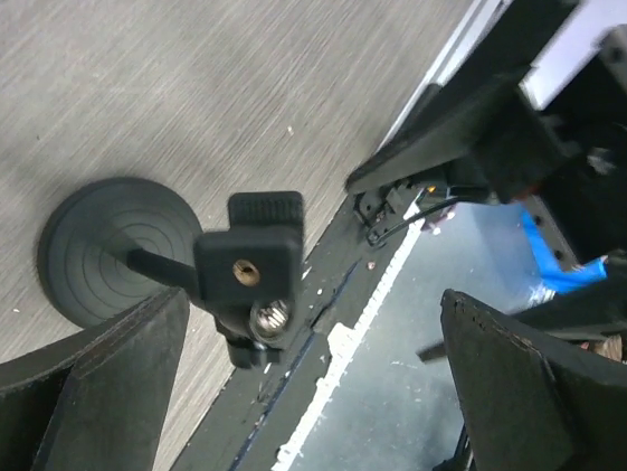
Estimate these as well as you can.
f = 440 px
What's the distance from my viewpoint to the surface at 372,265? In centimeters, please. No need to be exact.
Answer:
It's about 49 centimeters away.
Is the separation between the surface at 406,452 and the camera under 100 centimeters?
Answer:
yes
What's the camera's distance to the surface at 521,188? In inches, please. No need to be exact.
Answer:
About 8 inches from the camera.
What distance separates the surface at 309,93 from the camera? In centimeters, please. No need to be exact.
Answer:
That's 41 centimeters.
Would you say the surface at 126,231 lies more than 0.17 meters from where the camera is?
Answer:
yes
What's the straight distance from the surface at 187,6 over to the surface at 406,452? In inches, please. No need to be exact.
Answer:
~22 inches
